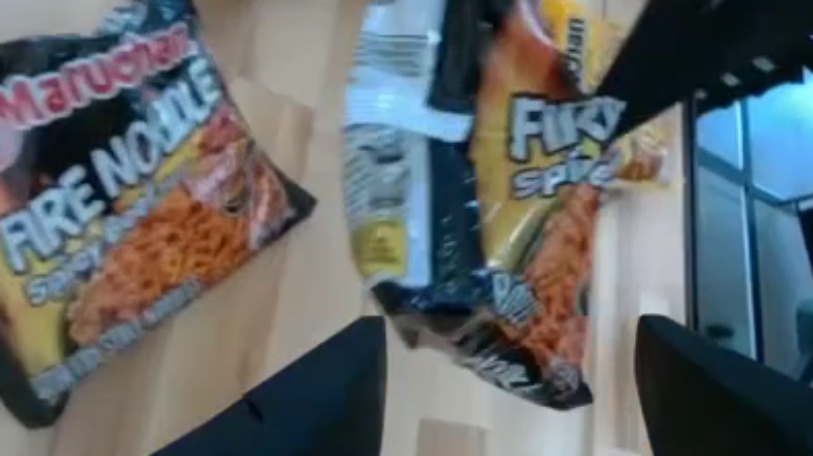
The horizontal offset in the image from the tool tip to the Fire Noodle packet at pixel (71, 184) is fourteen centimetres left.
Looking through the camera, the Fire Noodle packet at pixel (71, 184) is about twenty-three centimetres away.
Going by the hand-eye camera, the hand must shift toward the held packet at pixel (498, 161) up.
